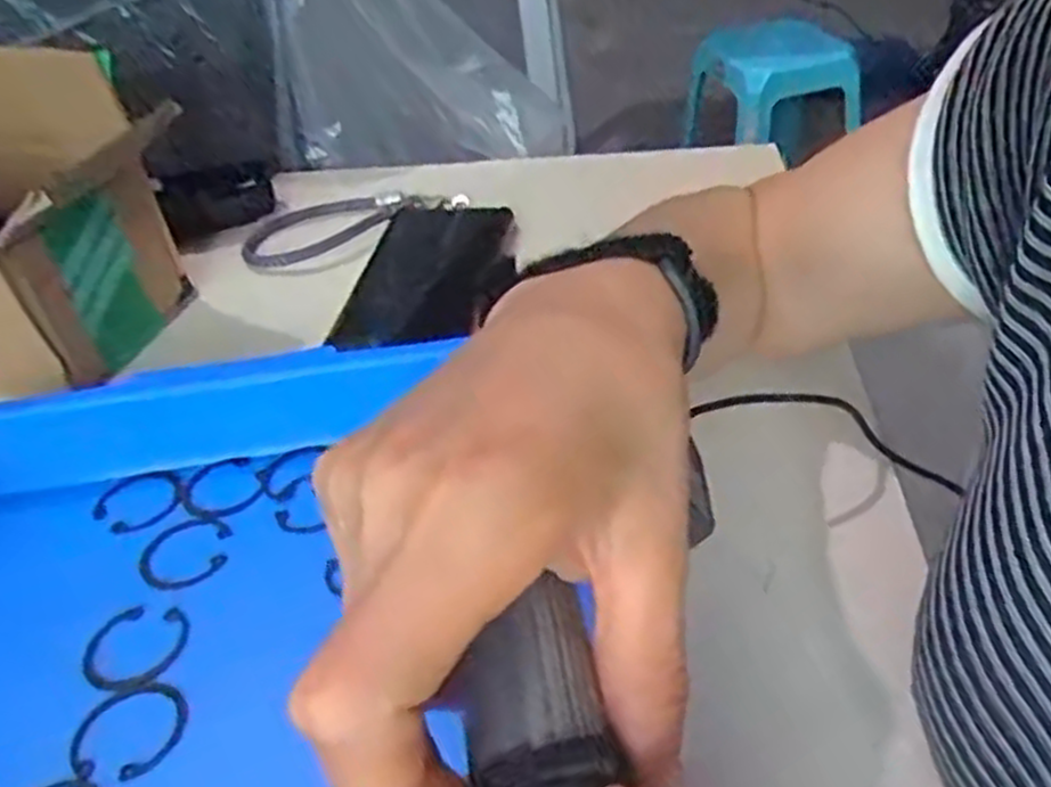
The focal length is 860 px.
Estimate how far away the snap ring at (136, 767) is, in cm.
29.9
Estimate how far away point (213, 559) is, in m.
0.355
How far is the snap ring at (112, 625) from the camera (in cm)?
32.5
